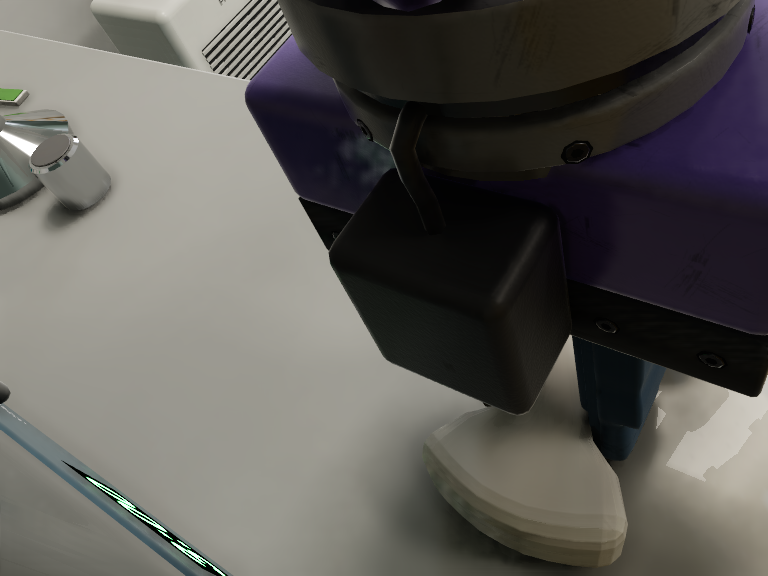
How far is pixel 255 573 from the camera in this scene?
215 millimetres

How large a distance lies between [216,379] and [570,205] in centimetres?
19.5

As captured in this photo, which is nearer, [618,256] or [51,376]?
[618,256]

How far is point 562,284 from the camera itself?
111mm

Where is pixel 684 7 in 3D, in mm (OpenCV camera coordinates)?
(32, -30, 72)

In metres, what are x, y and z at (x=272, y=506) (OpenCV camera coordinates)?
(-0.037, 0.073, 0.226)

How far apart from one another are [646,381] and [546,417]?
0.111 feet

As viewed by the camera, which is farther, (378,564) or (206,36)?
(206,36)

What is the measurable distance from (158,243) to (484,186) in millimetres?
246

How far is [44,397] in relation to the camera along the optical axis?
284 millimetres

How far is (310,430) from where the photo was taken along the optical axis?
0.783 feet

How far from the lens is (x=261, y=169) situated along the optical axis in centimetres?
32.9

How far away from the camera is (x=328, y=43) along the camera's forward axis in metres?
0.08

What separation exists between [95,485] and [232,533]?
57 millimetres

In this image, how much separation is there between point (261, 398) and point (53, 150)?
0.18 metres

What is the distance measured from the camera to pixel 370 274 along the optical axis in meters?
0.10

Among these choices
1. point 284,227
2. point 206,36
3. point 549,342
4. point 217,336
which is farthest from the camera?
point 206,36

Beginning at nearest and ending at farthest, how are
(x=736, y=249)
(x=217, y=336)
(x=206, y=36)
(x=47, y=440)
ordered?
(x=736, y=249) → (x=47, y=440) → (x=217, y=336) → (x=206, y=36)

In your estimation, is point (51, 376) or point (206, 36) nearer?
point (51, 376)

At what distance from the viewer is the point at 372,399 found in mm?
238

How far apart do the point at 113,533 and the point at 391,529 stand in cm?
10.4

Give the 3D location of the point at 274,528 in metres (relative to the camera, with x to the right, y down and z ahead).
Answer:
(-0.036, 0.078, 0.221)

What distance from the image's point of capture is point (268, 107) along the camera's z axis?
0.12 m
